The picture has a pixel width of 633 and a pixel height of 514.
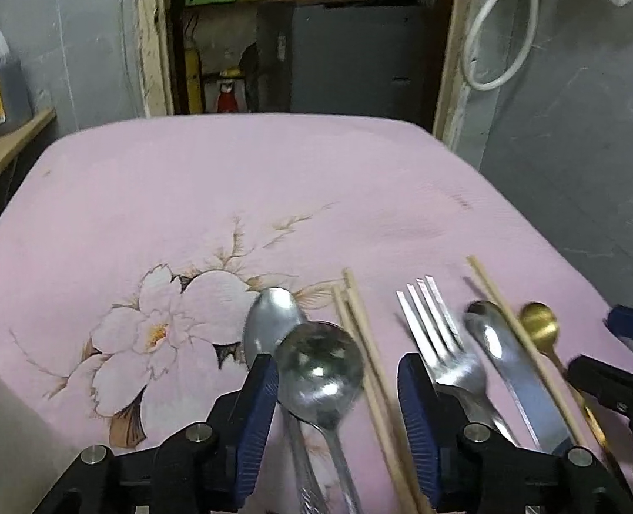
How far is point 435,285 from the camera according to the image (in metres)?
0.195

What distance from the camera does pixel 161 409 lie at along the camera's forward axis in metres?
0.142

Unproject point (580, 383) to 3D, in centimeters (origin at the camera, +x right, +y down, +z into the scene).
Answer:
(13.1, 6.2, 13.6)

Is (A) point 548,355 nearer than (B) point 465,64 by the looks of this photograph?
Yes

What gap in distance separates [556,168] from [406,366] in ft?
2.633

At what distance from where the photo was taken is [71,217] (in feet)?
0.804

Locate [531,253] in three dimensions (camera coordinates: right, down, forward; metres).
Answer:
(0.153, -0.004, 0.225)

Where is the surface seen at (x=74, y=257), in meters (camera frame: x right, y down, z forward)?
(-0.171, -0.002, 0.214)

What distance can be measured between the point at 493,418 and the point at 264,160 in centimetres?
26.5

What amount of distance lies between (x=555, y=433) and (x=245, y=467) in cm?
14.4

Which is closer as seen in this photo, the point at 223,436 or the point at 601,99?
the point at 223,436

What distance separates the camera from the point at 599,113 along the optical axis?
51.6 centimetres

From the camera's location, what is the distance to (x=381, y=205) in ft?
0.870

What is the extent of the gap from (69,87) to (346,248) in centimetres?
70.8

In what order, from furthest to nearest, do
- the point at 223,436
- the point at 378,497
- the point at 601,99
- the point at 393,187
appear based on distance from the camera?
the point at 601,99 > the point at 393,187 > the point at 378,497 > the point at 223,436

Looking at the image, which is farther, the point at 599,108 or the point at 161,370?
the point at 599,108

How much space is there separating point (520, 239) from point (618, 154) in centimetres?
53.9

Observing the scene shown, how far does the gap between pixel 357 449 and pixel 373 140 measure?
297 mm

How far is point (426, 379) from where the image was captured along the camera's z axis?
10.0 centimetres

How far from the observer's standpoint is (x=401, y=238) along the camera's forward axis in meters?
0.237

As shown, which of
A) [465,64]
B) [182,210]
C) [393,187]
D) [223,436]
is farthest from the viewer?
[465,64]

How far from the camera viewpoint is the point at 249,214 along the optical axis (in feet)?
0.818

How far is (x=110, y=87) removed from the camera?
1.939 ft
